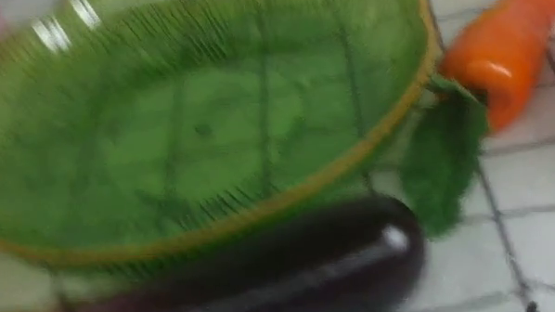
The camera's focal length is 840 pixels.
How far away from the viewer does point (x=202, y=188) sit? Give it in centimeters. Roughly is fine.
40 cm
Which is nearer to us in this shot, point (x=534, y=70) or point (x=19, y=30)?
point (x=534, y=70)
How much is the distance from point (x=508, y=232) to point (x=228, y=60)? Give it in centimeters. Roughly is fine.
21 cm
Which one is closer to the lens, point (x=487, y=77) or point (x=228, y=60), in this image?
point (x=487, y=77)
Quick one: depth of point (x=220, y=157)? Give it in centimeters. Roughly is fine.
41 cm
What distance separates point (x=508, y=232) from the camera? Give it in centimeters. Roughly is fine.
32 cm
